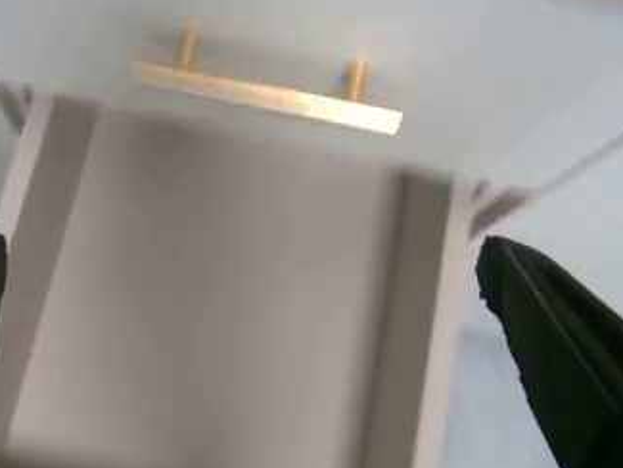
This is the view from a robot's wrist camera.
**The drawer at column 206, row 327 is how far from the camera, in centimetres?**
59.7

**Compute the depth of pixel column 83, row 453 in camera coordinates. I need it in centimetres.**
53.8

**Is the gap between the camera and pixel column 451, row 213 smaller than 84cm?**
yep

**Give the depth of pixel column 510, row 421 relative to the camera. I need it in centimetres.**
93.9

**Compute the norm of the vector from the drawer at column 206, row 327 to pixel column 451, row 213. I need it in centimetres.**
25.2

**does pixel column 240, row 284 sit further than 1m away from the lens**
nope

